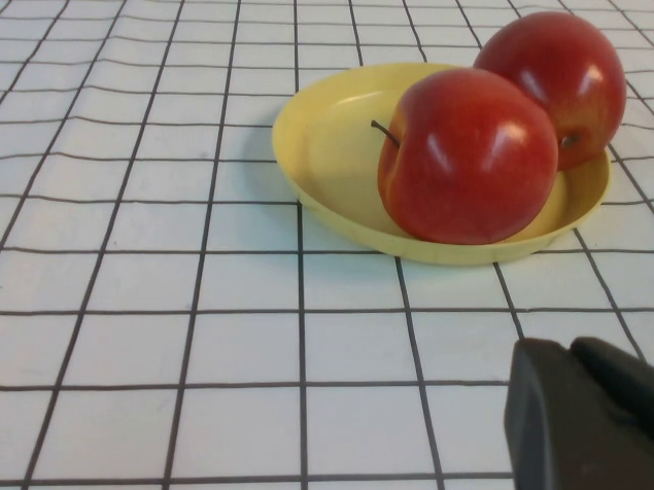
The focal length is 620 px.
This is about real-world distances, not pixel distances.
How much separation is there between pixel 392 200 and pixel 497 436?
0.369ft

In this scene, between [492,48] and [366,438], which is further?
[492,48]

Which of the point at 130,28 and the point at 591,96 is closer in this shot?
the point at 591,96

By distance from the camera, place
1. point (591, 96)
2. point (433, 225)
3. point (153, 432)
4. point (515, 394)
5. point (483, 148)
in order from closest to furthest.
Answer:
point (515, 394), point (153, 432), point (483, 148), point (433, 225), point (591, 96)

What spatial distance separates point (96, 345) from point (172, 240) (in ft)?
0.228

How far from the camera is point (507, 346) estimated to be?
0.264 meters

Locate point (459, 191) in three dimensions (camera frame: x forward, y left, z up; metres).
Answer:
(0.262, -0.056, 0.022)

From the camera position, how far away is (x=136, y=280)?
11.31 inches

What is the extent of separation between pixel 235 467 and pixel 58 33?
39.5cm

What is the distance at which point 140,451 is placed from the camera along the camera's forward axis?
0.734ft

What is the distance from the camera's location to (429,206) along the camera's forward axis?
271mm

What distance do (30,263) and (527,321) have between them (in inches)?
9.05

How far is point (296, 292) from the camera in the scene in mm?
284

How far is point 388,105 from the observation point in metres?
0.407

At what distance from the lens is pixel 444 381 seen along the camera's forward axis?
25.0 centimetres

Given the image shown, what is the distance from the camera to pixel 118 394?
0.241 m

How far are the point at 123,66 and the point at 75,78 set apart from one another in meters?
0.034

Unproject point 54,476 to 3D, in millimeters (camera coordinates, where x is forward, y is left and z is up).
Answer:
(216, 95, -80)

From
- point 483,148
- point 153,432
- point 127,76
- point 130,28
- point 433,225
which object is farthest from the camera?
point 130,28

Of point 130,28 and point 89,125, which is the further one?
point 130,28

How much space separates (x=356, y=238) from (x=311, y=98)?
12.3 centimetres

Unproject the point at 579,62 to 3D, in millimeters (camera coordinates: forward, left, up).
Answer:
(301, -120, 87)

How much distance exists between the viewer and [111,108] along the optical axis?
400 millimetres
